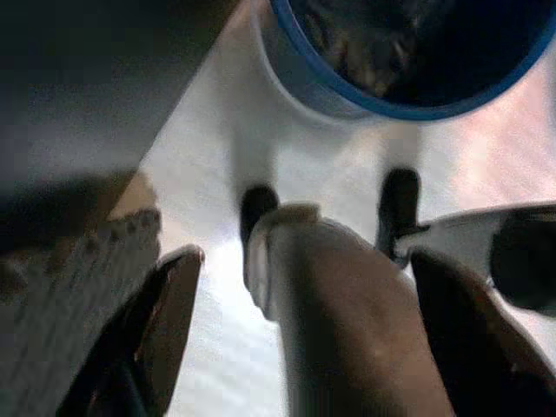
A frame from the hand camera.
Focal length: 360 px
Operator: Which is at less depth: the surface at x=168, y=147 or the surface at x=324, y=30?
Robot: surface at x=324, y=30
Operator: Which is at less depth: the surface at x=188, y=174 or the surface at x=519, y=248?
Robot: surface at x=519, y=248
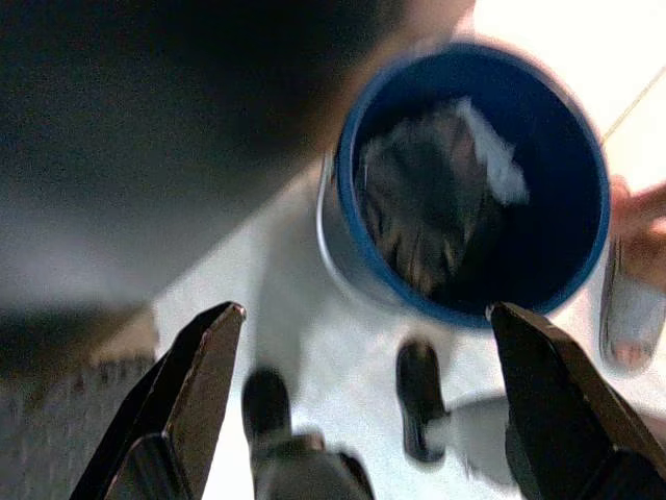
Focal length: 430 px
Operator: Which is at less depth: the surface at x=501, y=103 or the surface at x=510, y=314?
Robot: surface at x=510, y=314
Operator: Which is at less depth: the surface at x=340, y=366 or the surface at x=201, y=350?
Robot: surface at x=201, y=350
